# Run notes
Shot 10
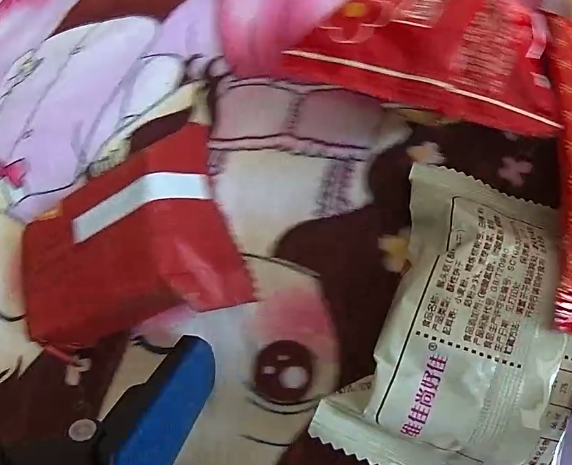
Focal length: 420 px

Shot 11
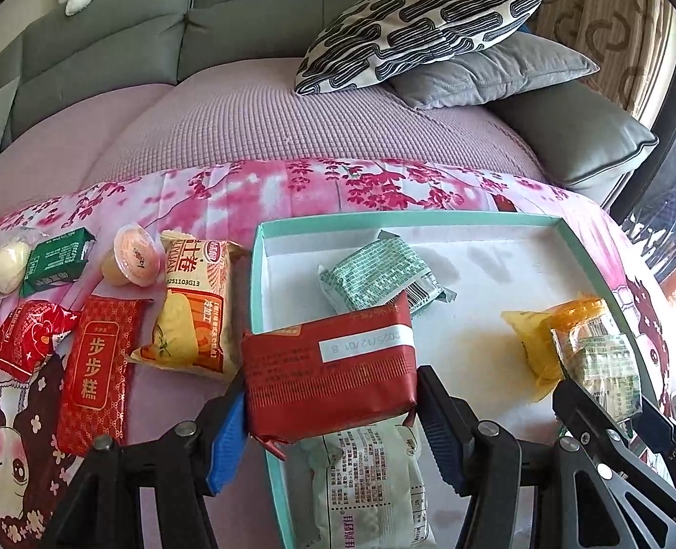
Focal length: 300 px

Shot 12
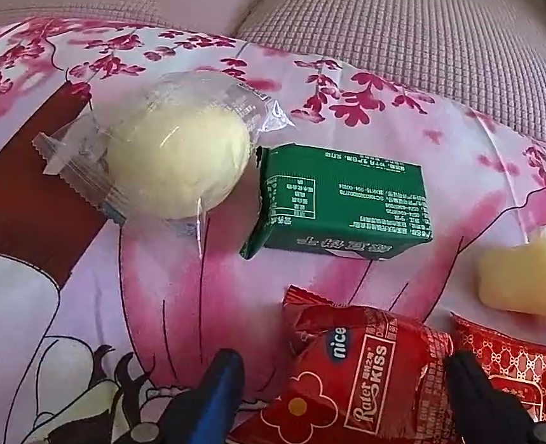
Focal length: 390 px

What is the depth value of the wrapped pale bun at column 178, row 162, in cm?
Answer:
13.1 centimetres.
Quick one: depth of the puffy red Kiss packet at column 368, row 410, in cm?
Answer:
9.2 centimetres.
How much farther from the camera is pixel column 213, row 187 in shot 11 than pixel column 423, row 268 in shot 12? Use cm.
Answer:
8.5 centimetres.
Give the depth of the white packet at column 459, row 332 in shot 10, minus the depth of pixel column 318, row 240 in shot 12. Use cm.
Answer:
-6.3 centimetres.
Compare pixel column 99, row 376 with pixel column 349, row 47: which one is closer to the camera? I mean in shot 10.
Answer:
Pixel column 349, row 47.
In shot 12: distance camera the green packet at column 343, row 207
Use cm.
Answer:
15.1 centimetres.
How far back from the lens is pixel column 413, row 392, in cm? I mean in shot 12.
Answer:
9.5 centimetres.
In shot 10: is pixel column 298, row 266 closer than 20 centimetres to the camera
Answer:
Yes.
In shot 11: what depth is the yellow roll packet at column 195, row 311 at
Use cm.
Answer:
13.9 centimetres.
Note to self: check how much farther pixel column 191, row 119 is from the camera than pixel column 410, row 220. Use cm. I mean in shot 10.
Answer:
2.9 centimetres.
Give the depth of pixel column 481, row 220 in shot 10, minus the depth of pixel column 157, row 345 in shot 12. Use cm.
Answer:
-3.0 centimetres.
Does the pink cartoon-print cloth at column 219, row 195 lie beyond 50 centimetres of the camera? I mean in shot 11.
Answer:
No.
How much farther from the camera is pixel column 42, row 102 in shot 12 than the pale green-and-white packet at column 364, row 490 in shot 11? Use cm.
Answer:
8.0 centimetres.
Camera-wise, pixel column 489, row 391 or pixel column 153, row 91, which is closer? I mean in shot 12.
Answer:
Pixel column 489, row 391.
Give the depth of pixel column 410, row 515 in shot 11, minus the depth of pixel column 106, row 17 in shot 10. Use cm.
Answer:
-7.7 centimetres.
